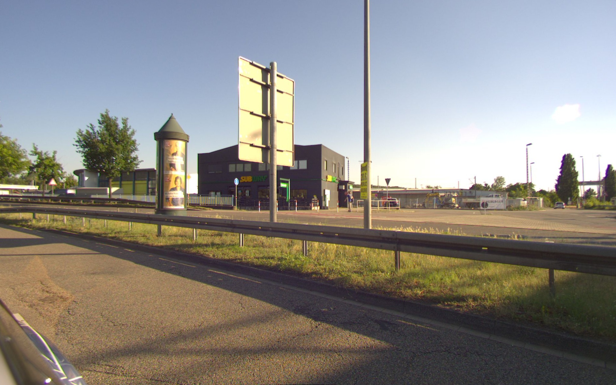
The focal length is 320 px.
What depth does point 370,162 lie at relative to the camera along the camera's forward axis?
26.8 feet

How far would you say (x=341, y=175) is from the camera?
4566 centimetres

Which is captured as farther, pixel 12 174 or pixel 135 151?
pixel 135 151

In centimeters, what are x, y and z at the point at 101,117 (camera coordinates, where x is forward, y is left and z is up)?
(3449, 2172, 772)

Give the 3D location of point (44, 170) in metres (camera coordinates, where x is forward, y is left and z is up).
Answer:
(40.13, 32.43, 2.60)

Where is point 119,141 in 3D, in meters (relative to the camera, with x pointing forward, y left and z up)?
(35.17, 20.15, 5.34)

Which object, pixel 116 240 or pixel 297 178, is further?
pixel 297 178

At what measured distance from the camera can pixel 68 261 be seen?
733 cm

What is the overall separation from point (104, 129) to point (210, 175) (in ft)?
43.1

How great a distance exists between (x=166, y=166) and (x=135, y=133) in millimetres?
23906

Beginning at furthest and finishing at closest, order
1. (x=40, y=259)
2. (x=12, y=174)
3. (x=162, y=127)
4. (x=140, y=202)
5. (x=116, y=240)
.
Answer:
(x=140, y=202) → (x=12, y=174) → (x=162, y=127) → (x=116, y=240) → (x=40, y=259)

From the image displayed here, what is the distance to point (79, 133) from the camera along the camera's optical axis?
32.8 metres

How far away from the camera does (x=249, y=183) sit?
40440 millimetres

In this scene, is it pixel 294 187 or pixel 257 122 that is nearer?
pixel 257 122

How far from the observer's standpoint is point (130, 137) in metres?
35.6

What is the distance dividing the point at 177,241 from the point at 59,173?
42699 mm

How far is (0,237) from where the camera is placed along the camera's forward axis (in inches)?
461

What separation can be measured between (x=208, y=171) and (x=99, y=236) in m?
33.2

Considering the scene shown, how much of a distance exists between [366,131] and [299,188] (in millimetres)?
29649

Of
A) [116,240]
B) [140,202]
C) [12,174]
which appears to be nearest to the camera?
[116,240]

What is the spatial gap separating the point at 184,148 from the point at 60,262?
1029 cm

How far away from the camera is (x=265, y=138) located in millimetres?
10317

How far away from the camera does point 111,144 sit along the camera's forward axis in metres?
33.2
